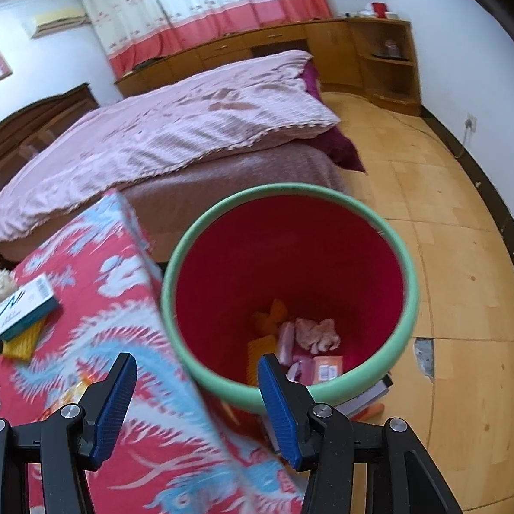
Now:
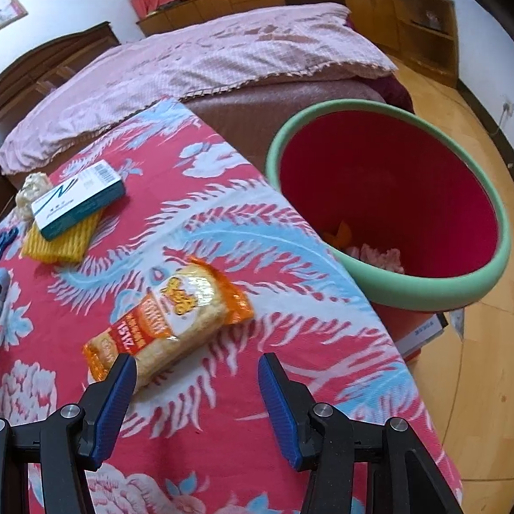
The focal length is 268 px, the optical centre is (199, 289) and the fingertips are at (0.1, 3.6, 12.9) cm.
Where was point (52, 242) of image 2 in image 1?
[9, 343]
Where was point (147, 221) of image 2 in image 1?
[70, 333]
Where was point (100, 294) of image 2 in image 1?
[40, 389]
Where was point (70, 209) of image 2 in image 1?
[19, 320]
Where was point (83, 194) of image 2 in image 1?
[27, 307]
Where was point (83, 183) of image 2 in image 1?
[28, 297]
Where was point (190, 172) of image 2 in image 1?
[103, 289]
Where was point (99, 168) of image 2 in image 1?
[40, 282]
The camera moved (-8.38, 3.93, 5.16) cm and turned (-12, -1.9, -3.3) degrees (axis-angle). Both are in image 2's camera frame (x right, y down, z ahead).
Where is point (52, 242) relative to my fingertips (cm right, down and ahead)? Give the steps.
Match in image 1: (9, 343)
Lens distortion: too large to triangulate
Depth ≈ 21.8 cm
Right of the camera ≈ -13.6 cm
Down from the camera ≈ -4.4 cm
Offset = (right, down, depth) - fingertips = (-13.6, -4.4, 21.8) - (0.1, 3.6, 12.9) = (-13.7, -8.0, 8.9) cm
Would the fingertips close on that exact spot? no
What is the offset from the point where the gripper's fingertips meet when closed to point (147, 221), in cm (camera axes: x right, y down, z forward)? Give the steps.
Match in image 1: (70, 333)
Lens distortion: too large to triangulate
Depth ≈ 20.9 cm
Right of the camera ≈ -4.2 cm
Down from the camera ≈ -5.6 cm
Offset = (right, down, depth) - fingertips = (-4.2, -5.6, 20.9) - (0.1, 3.6, 12.9) = (-4.3, -9.2, 8.0) cm
Would the fingertips close on that exact spot? no
